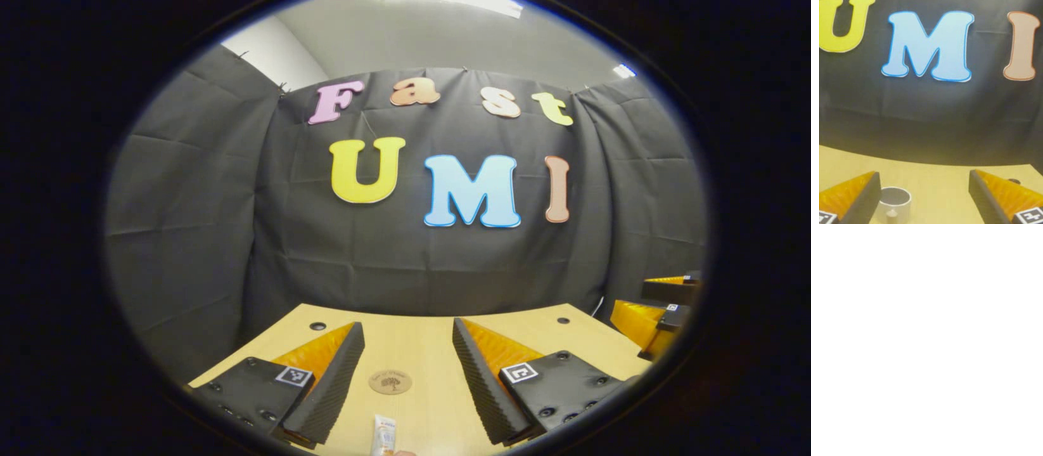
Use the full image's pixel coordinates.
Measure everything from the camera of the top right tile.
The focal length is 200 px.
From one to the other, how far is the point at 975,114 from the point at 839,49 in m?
0.66

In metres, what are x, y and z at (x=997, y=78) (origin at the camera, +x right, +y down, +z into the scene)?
(0.263, -0.141, 0.717)

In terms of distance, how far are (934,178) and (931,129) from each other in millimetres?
225

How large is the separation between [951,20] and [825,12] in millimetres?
608

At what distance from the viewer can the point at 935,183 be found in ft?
1.97

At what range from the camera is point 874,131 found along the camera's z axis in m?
0.78

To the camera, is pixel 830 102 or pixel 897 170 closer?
pixel 897 170

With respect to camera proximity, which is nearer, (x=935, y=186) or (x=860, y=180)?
(x=860, y=180)

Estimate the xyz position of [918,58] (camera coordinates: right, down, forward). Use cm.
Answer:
(-5.0, -23.7, 73.0)

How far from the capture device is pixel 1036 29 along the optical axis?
67.1cm

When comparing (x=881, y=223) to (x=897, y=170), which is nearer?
(x=881, y=223)

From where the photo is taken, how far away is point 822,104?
77.9cm

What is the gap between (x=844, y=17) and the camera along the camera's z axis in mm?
728

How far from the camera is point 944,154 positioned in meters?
0.78

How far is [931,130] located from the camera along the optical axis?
768mm

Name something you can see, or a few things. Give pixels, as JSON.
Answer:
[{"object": "small white cup", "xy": [894, 202]}]

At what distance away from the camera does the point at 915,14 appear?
711 mm

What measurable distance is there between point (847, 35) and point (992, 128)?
762 millimetres
